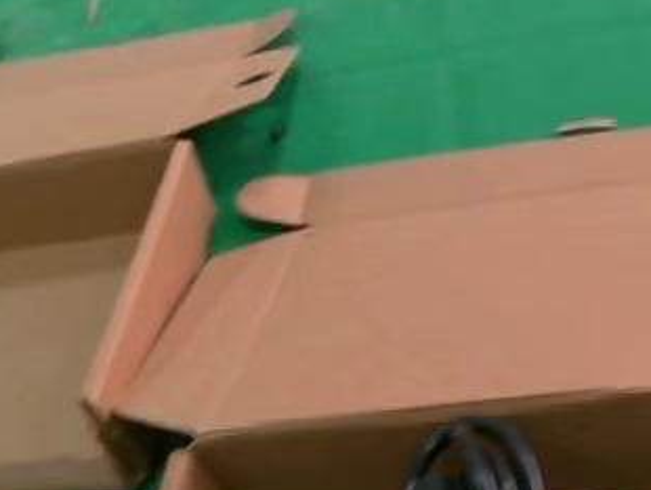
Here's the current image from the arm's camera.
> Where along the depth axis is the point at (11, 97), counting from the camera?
64.3 cm
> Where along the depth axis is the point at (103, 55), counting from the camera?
65.6 cm
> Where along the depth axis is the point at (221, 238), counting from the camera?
46.5 cm
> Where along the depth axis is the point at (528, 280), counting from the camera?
34.8 cm
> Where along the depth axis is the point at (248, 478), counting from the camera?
31.3 cm
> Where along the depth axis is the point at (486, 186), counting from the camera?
42.9 cm
